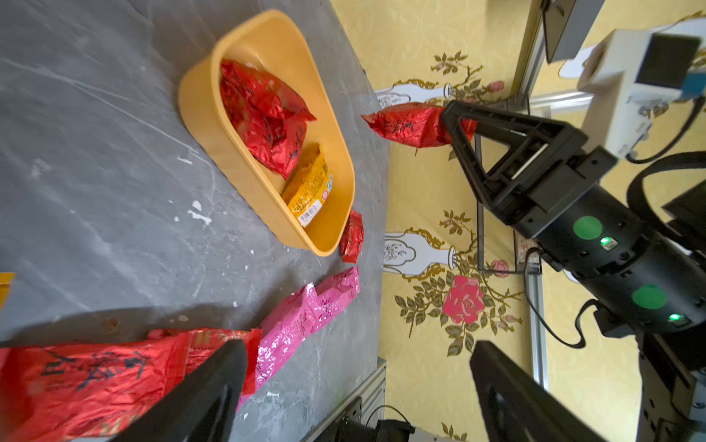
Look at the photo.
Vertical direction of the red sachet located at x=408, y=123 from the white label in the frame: up
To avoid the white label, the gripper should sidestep right.
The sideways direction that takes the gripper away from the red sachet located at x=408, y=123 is left.
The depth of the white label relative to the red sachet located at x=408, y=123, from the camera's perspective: farther.
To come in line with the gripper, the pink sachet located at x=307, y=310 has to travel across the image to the right.
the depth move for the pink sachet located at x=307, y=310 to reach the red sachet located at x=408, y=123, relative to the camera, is closer
